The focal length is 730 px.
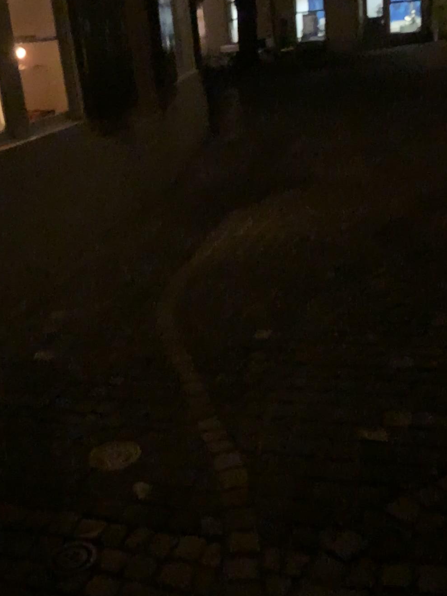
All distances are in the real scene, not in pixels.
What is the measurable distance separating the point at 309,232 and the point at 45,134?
5.87 feet

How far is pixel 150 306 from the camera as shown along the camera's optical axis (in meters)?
3.89

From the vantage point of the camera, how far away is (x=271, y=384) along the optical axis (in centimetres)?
299

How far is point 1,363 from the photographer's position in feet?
11.1

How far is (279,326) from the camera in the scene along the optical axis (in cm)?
350

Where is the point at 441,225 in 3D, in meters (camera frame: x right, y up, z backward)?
(1.42, 0.47, -4.69)

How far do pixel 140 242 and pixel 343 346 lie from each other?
200cm

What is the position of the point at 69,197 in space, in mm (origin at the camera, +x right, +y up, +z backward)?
(-970, 629, -4571)

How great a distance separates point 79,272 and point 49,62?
1.45 meters

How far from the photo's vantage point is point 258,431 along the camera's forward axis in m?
2.68

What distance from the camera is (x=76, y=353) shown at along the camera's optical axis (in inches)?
136

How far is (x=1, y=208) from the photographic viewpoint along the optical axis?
386cm

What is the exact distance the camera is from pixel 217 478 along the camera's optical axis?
2.44m

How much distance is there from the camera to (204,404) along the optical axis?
2.91m

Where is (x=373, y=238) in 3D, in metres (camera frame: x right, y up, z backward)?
(0.95, 0.38, -4.58)
